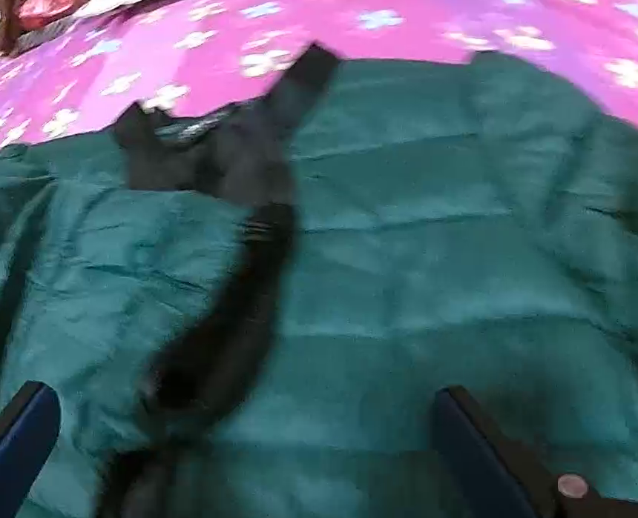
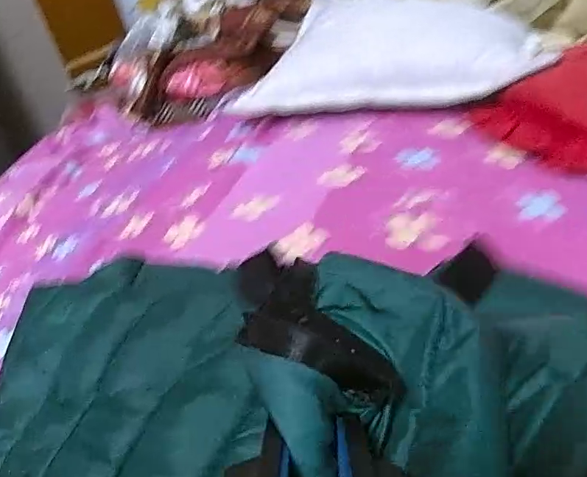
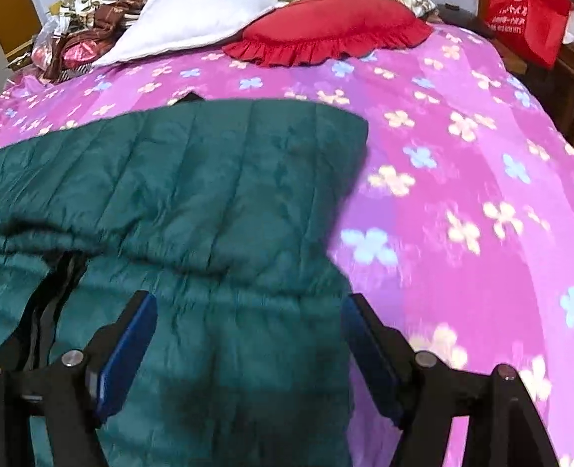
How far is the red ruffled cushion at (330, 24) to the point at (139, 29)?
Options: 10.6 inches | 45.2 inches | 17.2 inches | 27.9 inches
17.2 inches
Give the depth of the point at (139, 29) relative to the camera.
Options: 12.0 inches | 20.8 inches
20.8 inches
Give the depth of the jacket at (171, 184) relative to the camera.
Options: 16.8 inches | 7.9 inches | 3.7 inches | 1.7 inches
7.9 inches
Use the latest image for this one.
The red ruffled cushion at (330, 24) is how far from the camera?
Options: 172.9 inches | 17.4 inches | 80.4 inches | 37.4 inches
17.4 inches
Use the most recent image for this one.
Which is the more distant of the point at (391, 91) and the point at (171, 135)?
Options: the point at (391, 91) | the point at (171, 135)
the point at (391, 91)
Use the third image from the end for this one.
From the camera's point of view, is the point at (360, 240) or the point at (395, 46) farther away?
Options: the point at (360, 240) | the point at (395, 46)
the point at (395, 46)
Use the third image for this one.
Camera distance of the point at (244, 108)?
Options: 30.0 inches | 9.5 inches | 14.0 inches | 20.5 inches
9.5 inches
